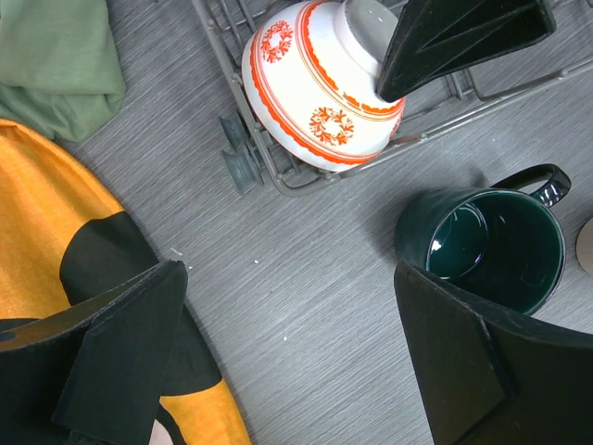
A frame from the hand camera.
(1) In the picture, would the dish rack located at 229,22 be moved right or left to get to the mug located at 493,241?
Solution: Right.
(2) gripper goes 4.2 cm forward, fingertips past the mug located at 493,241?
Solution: No.
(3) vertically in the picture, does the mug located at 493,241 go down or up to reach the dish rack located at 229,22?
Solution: Up.
